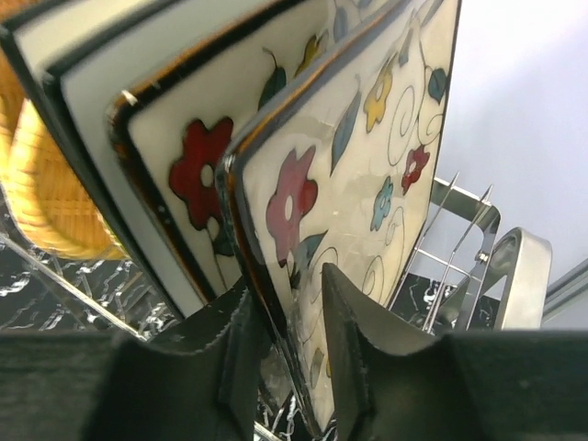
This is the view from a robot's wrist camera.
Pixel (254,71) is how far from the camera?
That's 125 mm.
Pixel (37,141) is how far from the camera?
That's 185 mm.
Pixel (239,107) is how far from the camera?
That's 126 mm.
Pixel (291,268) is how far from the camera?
That's 125 mm.
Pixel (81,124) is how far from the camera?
That's 89 mm.
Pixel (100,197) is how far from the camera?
That's 109 mm.
